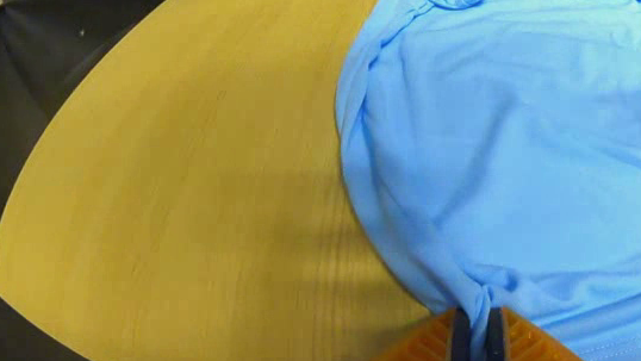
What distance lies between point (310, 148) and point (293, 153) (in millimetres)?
11

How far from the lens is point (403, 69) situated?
9.98 inches

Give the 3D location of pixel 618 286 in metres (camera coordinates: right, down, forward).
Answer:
(0.116, 0.055, 0.116)

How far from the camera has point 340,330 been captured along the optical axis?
158 millimetres

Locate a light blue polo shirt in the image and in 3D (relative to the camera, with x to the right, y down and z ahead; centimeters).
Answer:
[555, 151], at (12.0, -1.6, 16.9)

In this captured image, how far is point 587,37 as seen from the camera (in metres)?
0.217

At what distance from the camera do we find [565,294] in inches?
4.89

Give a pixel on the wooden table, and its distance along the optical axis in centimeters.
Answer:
(186,174), 25.6 centimeters

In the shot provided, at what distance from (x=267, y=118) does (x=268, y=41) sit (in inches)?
5.06

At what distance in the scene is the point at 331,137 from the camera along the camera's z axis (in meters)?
0.234

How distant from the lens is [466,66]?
23.5 centimetres

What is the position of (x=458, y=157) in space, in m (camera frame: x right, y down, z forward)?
(0.072, -0.013, 0.191)

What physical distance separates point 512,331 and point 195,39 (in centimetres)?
43.7

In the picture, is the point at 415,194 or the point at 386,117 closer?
the point at 415,194

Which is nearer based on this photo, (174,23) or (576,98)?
(576,98)

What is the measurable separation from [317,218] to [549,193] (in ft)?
0.389

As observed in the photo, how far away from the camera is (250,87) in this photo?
30.0cm

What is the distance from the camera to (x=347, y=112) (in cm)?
23.7

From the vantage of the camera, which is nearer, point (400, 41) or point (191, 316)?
point (191, 316)
